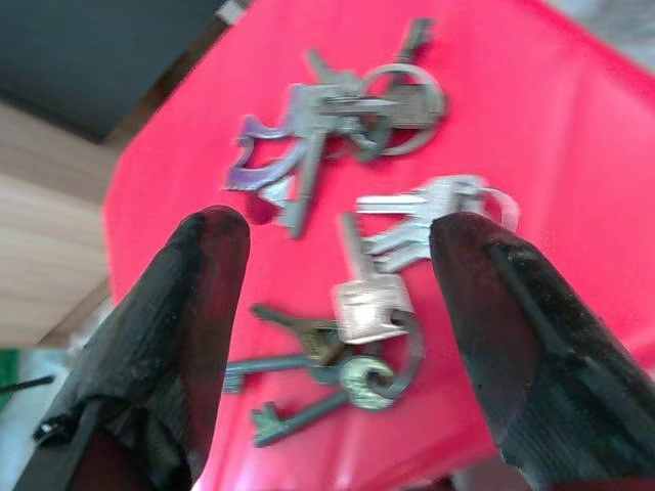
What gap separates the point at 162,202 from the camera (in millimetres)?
245

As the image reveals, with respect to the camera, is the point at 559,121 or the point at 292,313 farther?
the point at 292,313

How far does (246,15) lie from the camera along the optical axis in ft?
0.798

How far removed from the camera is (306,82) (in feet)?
0.629

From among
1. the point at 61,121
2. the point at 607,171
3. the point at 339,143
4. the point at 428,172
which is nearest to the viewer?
the point at 607,171

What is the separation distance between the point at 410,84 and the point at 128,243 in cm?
19.7

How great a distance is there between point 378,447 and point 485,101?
0.377 ft

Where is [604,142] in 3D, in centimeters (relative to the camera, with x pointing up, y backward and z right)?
(2.7, -11.3, 7.6)

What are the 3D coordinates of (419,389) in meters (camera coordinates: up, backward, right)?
(-0.042, -0.118, 0.026)

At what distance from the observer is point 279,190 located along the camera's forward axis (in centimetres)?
18.2

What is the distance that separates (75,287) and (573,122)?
3.269 ft

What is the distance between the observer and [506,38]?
0.459ft

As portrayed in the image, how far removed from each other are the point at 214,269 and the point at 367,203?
0.284 ft

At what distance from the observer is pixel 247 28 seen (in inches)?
9.38

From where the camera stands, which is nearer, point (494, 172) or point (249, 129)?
point (494, 172)

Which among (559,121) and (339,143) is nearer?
(559,121)

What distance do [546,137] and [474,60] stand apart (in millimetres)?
41

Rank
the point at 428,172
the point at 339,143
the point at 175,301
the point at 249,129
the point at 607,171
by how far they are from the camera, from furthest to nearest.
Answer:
the point at 249,129 → the point at 339,143 → the point at 428,172 → the point at 607,171 → the point at 175,301

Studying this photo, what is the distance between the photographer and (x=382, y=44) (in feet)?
0.563

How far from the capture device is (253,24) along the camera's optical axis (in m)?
0.235

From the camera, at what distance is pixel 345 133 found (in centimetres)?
16.4

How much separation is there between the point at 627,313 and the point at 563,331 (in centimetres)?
5.5

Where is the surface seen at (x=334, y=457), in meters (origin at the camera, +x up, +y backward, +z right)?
(-0.069, -0.131, 0.002)
